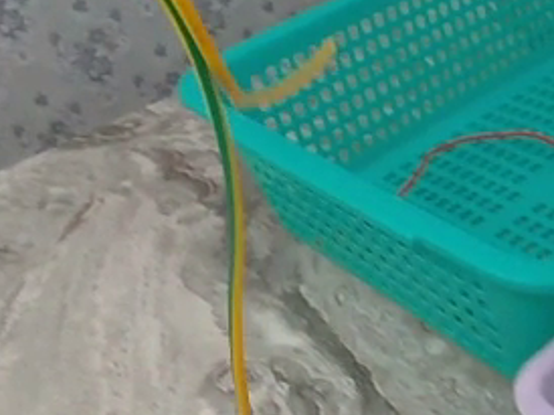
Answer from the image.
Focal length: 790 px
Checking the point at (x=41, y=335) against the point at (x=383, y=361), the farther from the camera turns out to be the point at (x=41, y=335).
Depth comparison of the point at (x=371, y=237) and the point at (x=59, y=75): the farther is the point at (x=59, y=75).
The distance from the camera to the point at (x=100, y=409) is 38.8 cm.
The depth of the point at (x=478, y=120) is 53.7 cm.
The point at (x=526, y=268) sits 26.5 cm from the camera.
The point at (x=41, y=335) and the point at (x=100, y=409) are 7.6 cm apart.
